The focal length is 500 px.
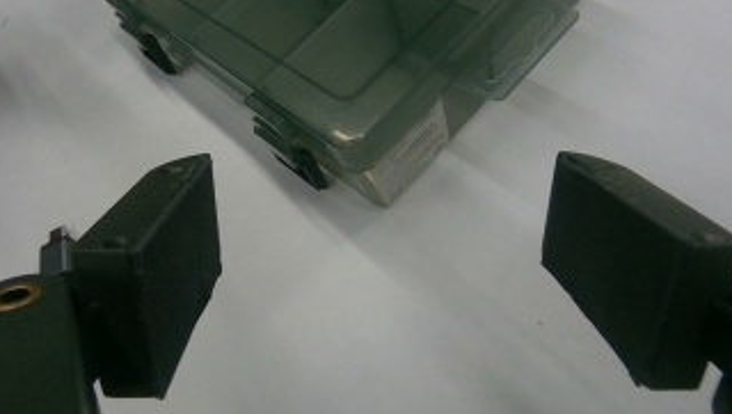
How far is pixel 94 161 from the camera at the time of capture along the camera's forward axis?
0.239 metres

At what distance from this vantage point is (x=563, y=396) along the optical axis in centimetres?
14.2

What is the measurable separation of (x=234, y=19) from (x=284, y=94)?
63 mm

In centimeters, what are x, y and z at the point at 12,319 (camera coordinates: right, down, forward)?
(-4.6, 1.4, 6.2)

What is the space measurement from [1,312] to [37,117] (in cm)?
25.3

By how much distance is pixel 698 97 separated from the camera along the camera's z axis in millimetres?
173

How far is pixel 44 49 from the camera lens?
0.978 feet

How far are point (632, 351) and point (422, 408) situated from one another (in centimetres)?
8.1

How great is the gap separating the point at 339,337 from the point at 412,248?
3.9 centimetres

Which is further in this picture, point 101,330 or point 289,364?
point 289,364

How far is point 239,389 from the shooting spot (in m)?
0.167

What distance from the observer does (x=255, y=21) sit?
20.8cm

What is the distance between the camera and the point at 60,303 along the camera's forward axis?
66 mm

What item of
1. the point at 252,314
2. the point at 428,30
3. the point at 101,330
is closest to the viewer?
the point at 101,330

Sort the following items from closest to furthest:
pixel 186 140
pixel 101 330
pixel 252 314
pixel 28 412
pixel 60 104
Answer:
pixel 28 412, pixel 101 330, pixel 252 314, pixel 186 140, pixel 60 104

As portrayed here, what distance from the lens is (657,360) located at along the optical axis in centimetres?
7.8

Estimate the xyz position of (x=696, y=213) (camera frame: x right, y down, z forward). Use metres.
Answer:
(0.051, 0.001, 0.078)

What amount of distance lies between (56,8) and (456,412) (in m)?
0.347

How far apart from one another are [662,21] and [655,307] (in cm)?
15.8

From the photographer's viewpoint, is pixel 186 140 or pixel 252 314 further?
pixel 186 140

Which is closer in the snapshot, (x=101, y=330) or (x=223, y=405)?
(x=101, y=330)

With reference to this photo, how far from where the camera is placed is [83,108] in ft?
0.854

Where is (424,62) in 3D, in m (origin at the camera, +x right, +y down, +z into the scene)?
(0.018, -0.044, 0.152)
